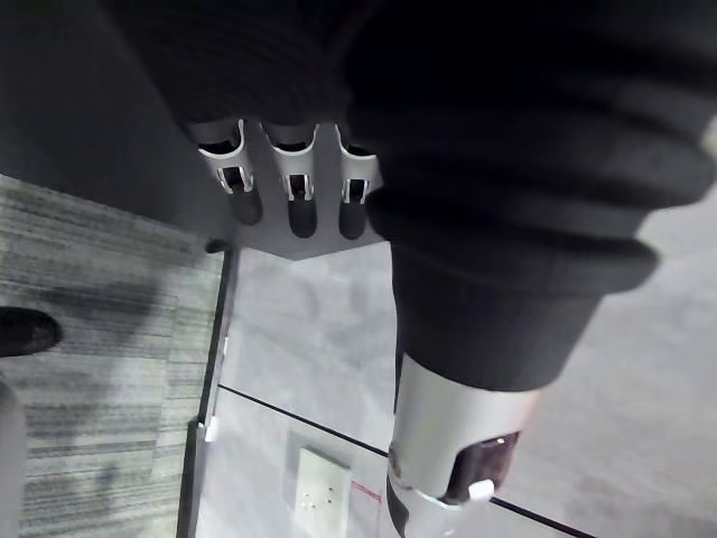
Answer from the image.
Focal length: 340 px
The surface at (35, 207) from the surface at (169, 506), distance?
56.4 centimetres

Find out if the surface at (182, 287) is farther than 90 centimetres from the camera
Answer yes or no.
No

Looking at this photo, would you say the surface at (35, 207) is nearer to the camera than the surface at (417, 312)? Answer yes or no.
No

